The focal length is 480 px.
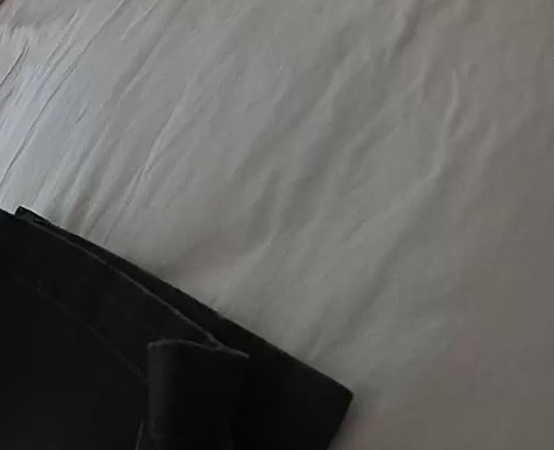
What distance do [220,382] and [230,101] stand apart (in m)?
0.109

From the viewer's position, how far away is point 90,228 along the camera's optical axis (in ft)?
0.584

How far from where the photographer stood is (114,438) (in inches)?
4.82

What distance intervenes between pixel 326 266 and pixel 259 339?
26 millimetres

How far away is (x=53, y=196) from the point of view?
20.5cm

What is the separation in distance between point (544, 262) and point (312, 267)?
6.0cm

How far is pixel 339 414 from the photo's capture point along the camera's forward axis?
3.94 inches

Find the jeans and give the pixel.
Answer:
(45, 376)

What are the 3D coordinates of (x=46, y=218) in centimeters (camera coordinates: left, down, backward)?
(10.4, -0.5, -19.9)

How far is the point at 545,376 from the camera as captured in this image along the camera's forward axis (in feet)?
0.280

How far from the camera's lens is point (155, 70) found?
0.217 meters

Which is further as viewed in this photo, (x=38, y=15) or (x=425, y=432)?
(x=38, y=15)

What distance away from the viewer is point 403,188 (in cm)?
12.5

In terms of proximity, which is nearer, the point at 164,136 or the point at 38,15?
the point at 164,136

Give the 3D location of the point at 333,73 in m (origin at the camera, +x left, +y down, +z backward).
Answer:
(-0.021, -0.052, -0.159)

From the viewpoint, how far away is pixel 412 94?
140 mm

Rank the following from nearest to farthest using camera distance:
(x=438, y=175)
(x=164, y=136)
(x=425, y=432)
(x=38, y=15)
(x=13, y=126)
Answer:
1. (x=425, y=432)
2. (x=438, y=175)
3. (x=164, y=136)
4. (x=13, y=126)
5. (x=38, y=15)

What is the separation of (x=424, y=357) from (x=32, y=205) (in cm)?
19.4
